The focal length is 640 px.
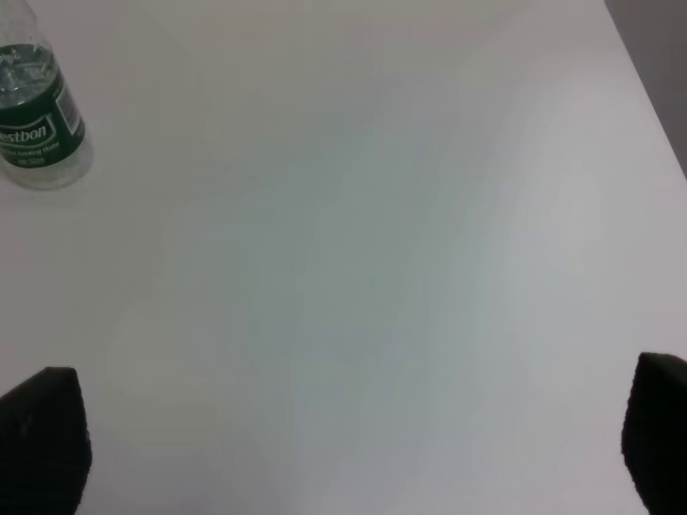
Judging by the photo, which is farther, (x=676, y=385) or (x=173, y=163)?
(x=173, y=163)

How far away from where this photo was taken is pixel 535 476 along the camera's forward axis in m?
0.33

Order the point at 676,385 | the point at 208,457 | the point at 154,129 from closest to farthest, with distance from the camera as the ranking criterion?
the point at 676,385
the point at 208,457
the point at 154,129

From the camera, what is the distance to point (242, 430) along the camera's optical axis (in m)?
0.33

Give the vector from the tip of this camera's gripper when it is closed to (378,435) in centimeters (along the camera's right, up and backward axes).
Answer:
(1.5, -5.9, -21.5)

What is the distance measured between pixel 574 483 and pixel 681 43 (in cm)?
54.3

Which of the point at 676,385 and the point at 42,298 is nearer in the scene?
the point at 676,385

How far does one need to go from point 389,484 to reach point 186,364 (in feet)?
0.40

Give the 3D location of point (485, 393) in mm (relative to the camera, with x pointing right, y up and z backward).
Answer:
(78, -71, -351)

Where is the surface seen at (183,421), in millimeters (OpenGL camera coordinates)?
(-80, -81, -332)

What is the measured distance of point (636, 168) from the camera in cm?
45.4

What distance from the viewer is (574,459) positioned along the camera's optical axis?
333mm

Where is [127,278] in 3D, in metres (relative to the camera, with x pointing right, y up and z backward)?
(-0.123, -0.010, -0.373)

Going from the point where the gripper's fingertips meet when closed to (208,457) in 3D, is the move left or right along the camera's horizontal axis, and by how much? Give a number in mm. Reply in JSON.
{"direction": "left", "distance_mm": 70}

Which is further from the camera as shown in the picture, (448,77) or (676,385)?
(448,77)

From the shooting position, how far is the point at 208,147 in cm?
43.3

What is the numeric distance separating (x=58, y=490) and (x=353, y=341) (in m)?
0.26

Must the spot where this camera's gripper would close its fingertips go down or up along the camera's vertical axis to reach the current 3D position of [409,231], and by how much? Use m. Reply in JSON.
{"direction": "up", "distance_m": 0.050}

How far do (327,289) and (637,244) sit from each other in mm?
201

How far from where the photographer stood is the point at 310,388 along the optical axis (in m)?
0.35

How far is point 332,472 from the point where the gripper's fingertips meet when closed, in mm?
215

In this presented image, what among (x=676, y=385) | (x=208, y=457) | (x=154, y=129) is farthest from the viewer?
(x=154, y=129)

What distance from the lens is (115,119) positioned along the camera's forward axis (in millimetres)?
440

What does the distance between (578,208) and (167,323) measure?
10.66 inches

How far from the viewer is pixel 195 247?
38.9 centimetres

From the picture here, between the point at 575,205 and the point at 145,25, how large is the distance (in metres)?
0.34

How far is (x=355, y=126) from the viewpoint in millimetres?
456
